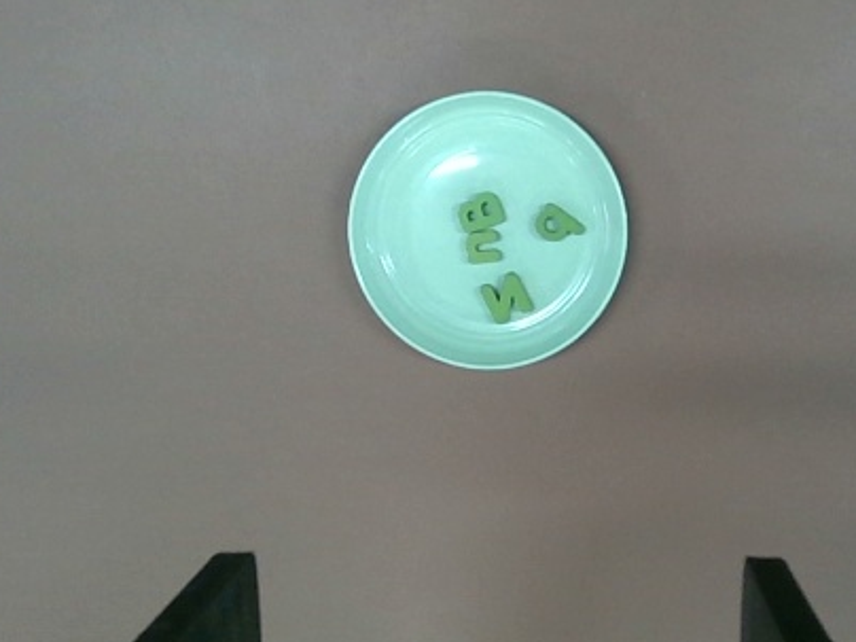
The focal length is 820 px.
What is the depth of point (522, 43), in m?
0.59
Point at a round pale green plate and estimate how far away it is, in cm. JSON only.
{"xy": [498, 166], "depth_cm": 60.0}
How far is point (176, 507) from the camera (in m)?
0.65
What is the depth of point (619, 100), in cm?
59.6
